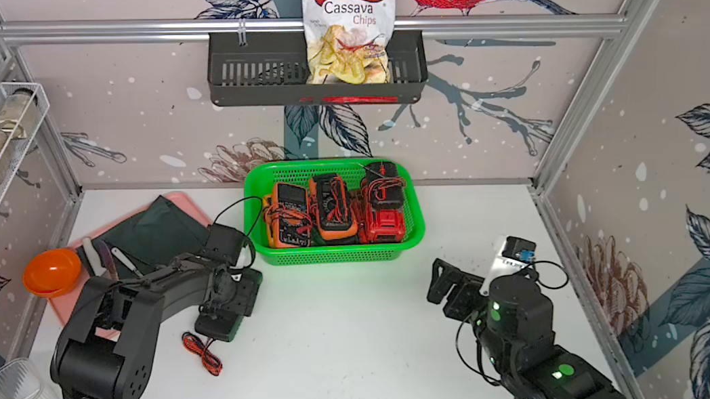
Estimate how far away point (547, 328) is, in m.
0.580
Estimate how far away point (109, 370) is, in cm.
52.1
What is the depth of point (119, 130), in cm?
116.6
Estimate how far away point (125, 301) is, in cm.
57.5
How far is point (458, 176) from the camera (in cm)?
126.9
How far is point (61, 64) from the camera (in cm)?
101.9
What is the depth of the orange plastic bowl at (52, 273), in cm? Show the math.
Endpoints: (24, 273), (81, 273)
True span ~ 11.1 cm
Span in pixels = 81 - 24 = 57 px
Focal length ~ 490 px
Distance from the camera = focal length * true span / span in pixels = 490 * 11.1 / 57 = 95.4 cm
